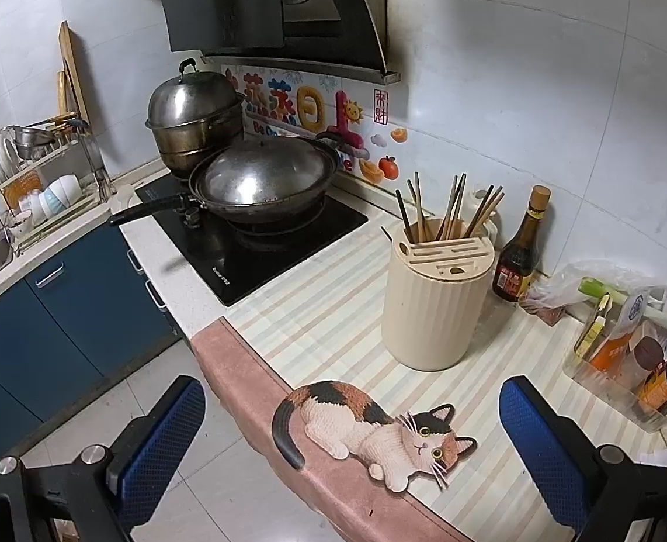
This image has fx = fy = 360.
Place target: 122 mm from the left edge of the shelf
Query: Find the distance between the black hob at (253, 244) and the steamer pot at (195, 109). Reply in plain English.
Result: As the crow flies, the black hob at (253, 244) to the steamer pot at (195, 109) is 424 mm.
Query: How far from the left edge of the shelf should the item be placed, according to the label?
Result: 122 mm
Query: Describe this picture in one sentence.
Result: Two dark gripper fingers with blue pads reach over a kitchen counter with a stove, covered pans, a utensil holder and a flat cat-shaped piece.
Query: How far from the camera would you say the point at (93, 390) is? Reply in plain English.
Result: The point at (93, 390) appears at a camera distance of 1275 mm.
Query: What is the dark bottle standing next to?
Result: The dark bottle is next to the ribbed holder with the chopsticks in it.
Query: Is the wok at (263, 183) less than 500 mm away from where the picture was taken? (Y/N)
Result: N
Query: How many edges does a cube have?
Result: Twelve edges
